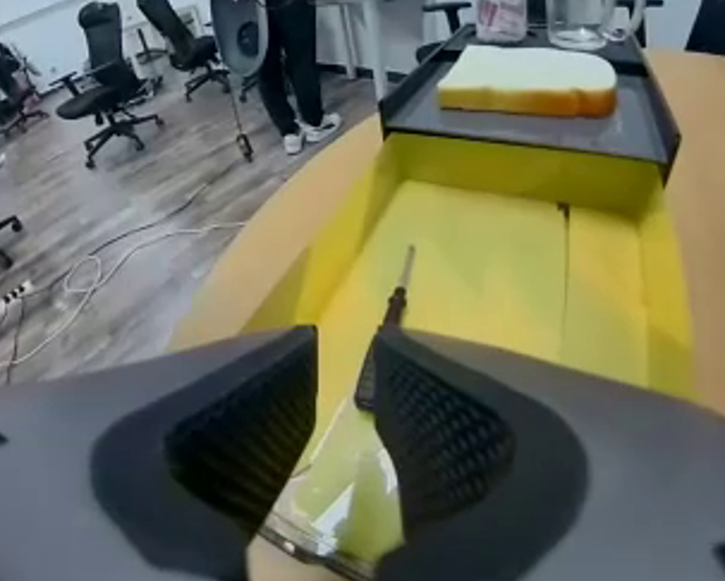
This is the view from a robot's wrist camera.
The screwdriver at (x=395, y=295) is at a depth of 215 mm.
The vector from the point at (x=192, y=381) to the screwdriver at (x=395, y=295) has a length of 147 mm.
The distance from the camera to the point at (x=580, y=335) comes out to 187 mm.
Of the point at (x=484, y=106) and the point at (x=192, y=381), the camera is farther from the point at (x=484, y=106).
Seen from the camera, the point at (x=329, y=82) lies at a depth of 2365 mm.
